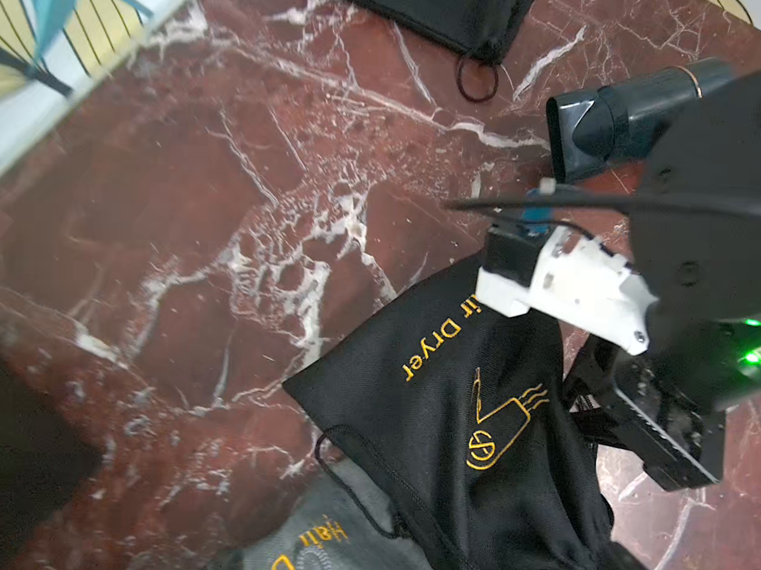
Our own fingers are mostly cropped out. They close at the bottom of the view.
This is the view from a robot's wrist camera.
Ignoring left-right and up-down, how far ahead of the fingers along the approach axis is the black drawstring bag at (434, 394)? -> 13.6 centimeters
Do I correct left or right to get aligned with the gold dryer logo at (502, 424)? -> Right
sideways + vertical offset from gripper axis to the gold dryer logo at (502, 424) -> 5.0 centimeters right, 7.0 centimeters down
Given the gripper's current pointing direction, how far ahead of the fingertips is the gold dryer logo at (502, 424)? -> 13.3 centimeters
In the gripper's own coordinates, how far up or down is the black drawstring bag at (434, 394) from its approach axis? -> 5.2 centimeters down
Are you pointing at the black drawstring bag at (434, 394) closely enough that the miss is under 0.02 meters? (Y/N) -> N
